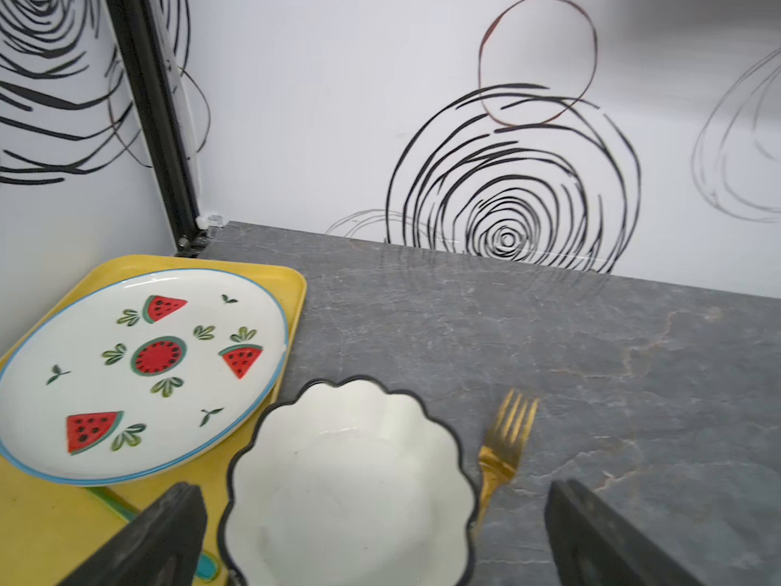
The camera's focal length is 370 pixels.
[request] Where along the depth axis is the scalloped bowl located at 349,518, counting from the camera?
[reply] Roughly 22.7 cm.
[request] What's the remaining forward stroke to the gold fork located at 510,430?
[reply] Approximately 14.7 cm.
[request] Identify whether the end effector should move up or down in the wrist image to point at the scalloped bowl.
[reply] Down.
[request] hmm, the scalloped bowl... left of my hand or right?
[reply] Hmm, left.
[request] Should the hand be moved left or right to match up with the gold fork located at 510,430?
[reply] Hmm, right.
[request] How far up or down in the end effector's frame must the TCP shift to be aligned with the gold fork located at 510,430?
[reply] The gripper should go 13.6 cm down.
